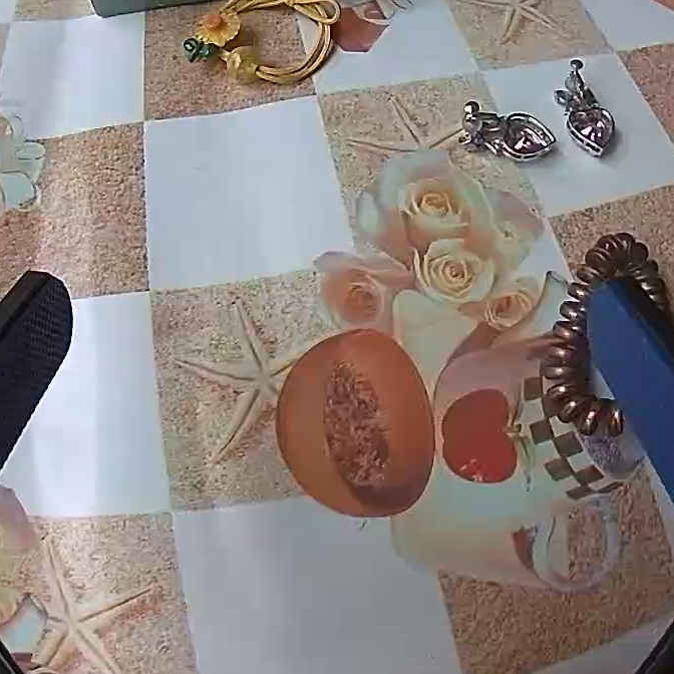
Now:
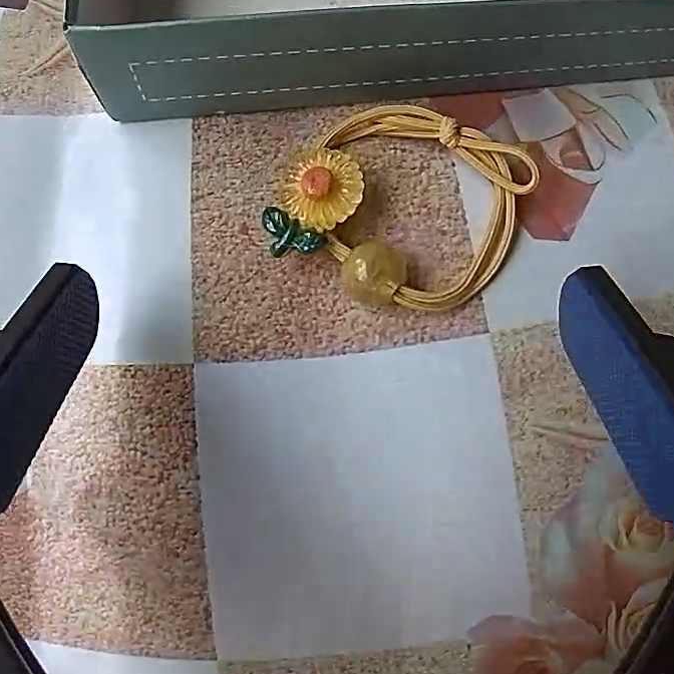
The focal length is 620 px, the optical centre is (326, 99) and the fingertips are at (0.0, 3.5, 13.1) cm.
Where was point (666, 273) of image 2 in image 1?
[437, 67]
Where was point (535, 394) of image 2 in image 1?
[346, 124]
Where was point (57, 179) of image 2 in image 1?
[66, 46]
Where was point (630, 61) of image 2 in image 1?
out of view
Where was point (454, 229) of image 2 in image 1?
[295, 48]
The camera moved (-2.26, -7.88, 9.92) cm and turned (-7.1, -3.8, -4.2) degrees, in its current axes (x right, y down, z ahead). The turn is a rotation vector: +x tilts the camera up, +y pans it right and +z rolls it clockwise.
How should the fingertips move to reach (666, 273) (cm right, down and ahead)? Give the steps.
In image 1: (437, 67)
Lens distortion: too large to triangulate
Depth ~ 12.8 cm
Right of the camera ~ 8.1 cm
Down from the camera ~ 4.2 cm
From the fingertips = (right, down, depth) - fingertips = (8.1, 4.2, 12.8) - (0.0, 3.5, 13.1) = (8.1, 0.7, -0.3) cm
Between the fingers? no
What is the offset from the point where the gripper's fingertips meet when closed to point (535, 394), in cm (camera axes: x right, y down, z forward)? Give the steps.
In image 1: (346, 124)
Lens distortion: too large to triangulate
Depth ~ 11.5 cm
Right of the camera ~ 4.4 cm
Down from the camera ~ 6.2 cm
From the fingertips = (right, down, depth) - fingertips = (4.4, 6.2, 11.5) - (0.0, 3.5, 13.1) = (4.4, 2.7, -1.6) cm
Between the fingers? no
